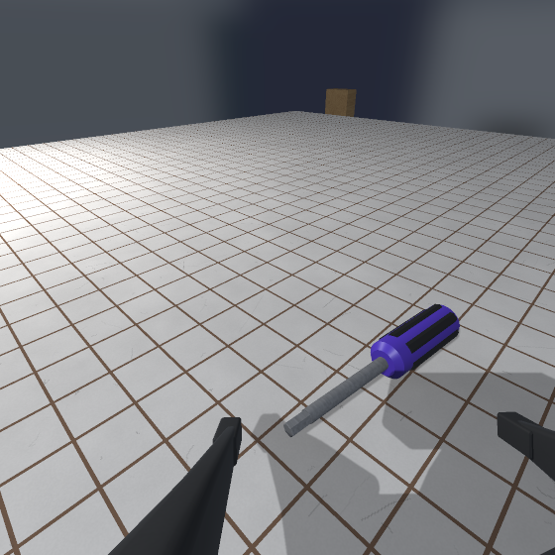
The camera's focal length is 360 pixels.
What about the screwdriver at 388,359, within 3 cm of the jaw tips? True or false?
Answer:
False
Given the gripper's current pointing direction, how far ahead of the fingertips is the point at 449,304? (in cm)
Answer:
9.7
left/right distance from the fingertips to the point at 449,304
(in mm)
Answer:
right: 76
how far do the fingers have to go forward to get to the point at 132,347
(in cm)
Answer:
6.5
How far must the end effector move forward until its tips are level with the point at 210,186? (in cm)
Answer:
31.3
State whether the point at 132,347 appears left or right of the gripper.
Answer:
left
